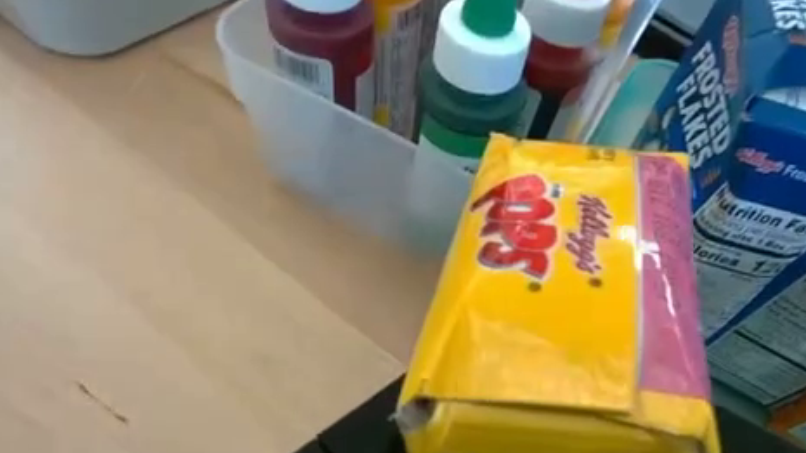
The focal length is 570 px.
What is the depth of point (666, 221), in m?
0.092
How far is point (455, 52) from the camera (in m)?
0.159
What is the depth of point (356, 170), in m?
0.200
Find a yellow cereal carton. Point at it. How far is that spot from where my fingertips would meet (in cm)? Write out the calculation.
Where the fingertips would meet: pixel (537, 394), depth ≈ 10.9 cm
Yellow cereal carton: pixel (564, 320), depth ≈ 7.6 cm
Ahead = object depth - fingertip depth = 7.6 - 10.9 = -3.3 cm
Right of the fingertips ≈ 0.0 cm
Down from the fingertips ≈ -1.6 cm
Total distance = √(ahead² + right² + down²) = √((-3.3)² + 0.0² + (-1.6)²) = 3.7 cm
